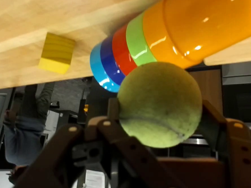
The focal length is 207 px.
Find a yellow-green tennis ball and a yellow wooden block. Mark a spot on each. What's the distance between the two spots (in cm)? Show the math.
Yellow-green tennis ball: pixel (160, 105), depth ≈ 13.1 cm
Yellow wooden block: pixel (57, 53), depth ≈ 35.9 cm
Difference in the image plane ≈ 15.5 cm
Depth difference = 35.9 - 13.1 = 22.8 cm
Total distance = sqrt(difference in the image plane^2 + depth difference^2) = sqrt(15.5^2 + 22.8^2) = 27.6 cm
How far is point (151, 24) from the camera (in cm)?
21.6
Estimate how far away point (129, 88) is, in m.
0.144
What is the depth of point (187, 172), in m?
0.087
